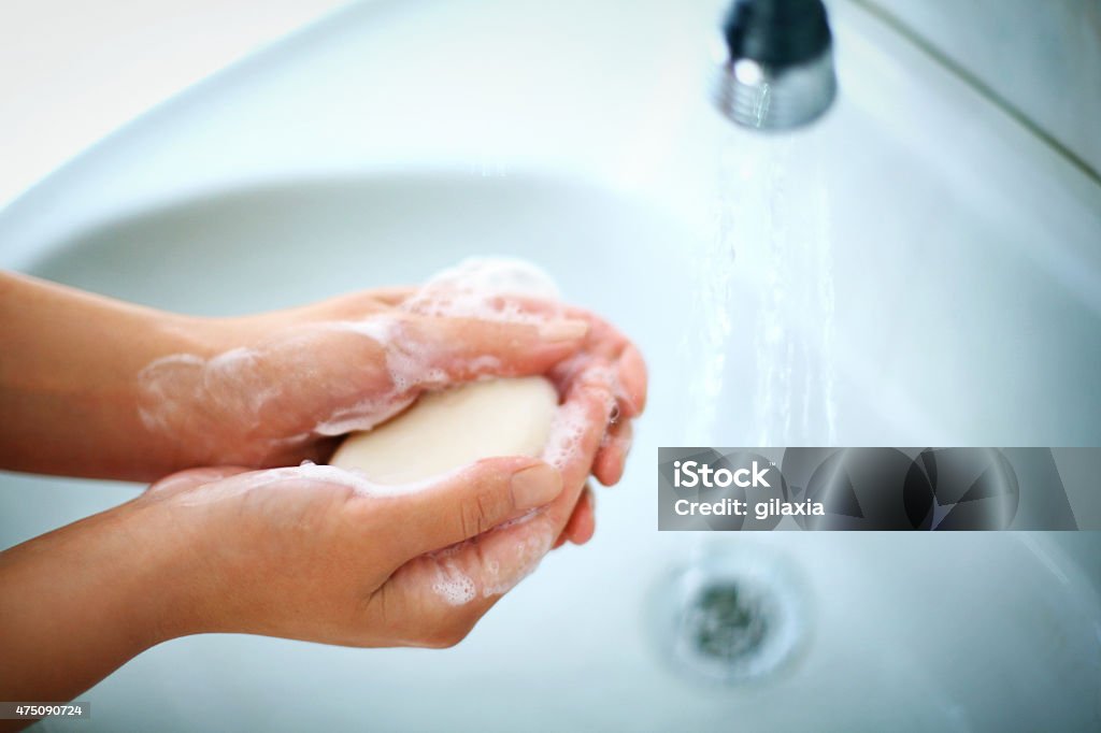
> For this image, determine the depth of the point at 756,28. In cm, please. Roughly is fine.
56 centimeters.
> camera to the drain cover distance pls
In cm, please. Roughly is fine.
65 centimeters.
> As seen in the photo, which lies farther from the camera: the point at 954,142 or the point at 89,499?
The point at 89,499.
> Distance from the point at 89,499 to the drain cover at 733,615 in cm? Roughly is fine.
30 centimeters.
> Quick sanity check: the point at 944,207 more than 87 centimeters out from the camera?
No.
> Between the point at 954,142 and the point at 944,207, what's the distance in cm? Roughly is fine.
3 centimeters.
